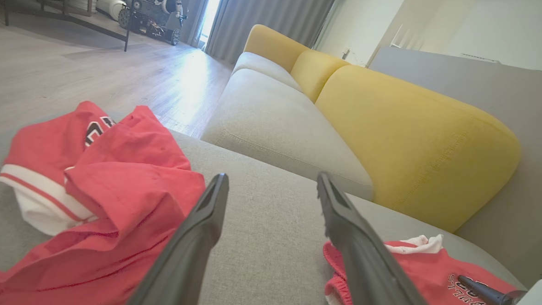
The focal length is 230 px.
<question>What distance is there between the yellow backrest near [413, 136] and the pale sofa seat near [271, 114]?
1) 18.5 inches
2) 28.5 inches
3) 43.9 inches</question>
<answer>1) 18.5 inches</answer>
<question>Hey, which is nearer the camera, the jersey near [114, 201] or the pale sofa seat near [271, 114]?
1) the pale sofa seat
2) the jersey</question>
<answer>2) the jersey</answer>
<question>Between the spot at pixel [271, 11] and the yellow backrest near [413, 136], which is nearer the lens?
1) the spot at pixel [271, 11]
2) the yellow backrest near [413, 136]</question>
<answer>2) the yellow backrest near [413, 136]</answer>
